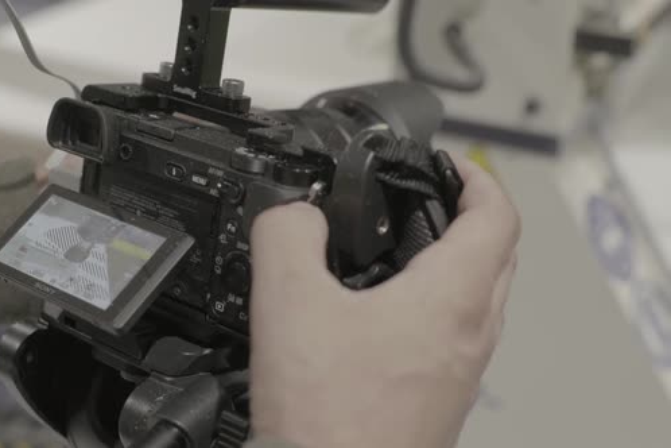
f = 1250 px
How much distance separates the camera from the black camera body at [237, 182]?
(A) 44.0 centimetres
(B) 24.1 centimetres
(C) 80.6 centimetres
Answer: A
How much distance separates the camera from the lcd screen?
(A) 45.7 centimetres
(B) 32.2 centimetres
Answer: A
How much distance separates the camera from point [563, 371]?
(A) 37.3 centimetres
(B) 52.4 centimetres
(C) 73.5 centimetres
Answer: C
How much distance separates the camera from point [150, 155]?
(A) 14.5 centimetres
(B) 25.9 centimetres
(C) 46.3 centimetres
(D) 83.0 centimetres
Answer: C
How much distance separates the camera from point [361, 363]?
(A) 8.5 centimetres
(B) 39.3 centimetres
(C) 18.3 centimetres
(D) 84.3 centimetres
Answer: B
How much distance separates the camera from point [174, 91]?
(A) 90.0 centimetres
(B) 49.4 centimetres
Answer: B
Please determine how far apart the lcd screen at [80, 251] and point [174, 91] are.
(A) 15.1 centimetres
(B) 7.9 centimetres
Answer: B
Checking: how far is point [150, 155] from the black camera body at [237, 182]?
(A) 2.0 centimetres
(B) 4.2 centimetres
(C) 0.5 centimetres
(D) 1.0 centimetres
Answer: B
